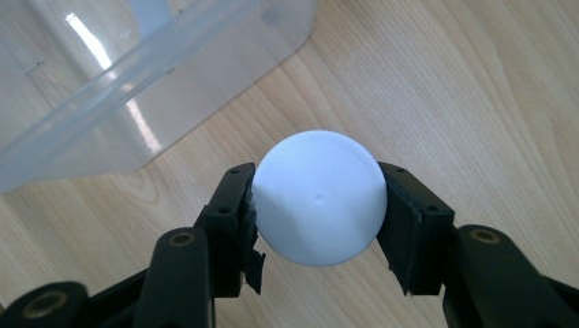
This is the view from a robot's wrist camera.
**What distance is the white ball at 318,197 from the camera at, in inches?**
The white ball at 318,197 sits about 3.3 in away.

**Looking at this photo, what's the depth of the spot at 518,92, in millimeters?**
Depth: 191 mm.

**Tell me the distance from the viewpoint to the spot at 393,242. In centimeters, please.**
The camera is 8.3 cm from the spot at 393,242.

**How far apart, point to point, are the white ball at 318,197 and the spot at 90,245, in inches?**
The distance is about 6.9 in.

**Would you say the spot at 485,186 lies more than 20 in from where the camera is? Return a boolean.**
False

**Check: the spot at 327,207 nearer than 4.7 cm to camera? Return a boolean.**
False

